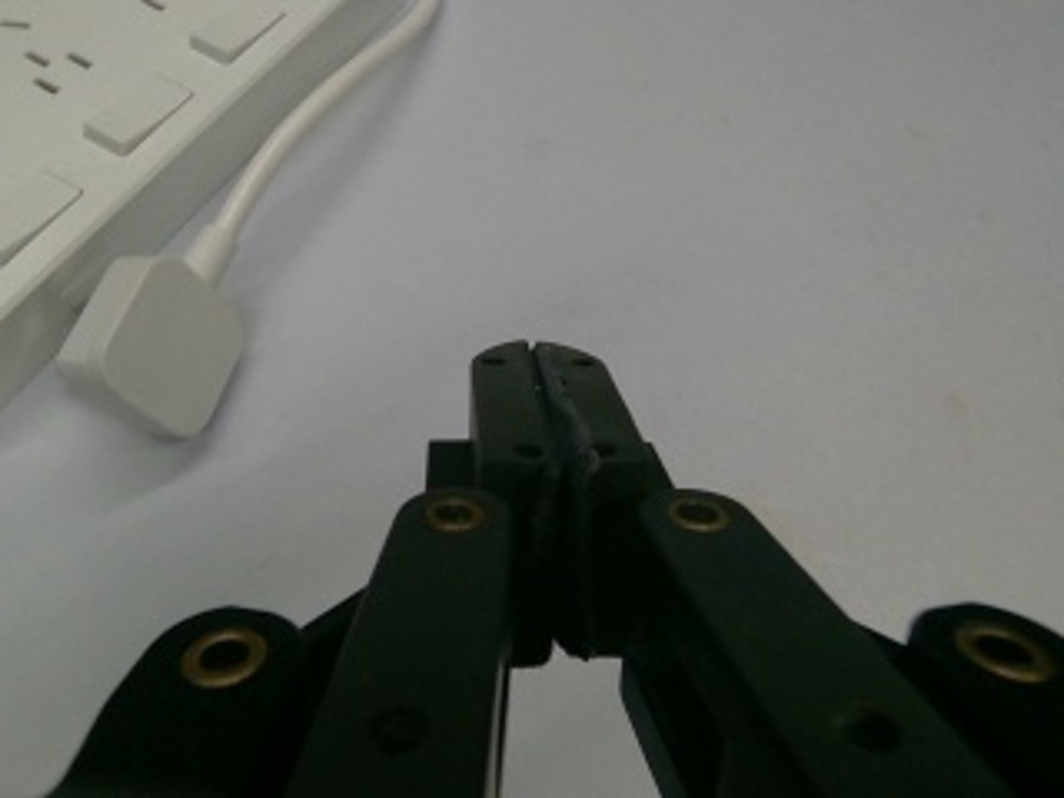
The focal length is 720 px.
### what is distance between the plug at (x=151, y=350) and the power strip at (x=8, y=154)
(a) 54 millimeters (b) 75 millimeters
(b) 75 millimeters

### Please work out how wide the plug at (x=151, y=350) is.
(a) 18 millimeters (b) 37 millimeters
(b) 37 millimeters

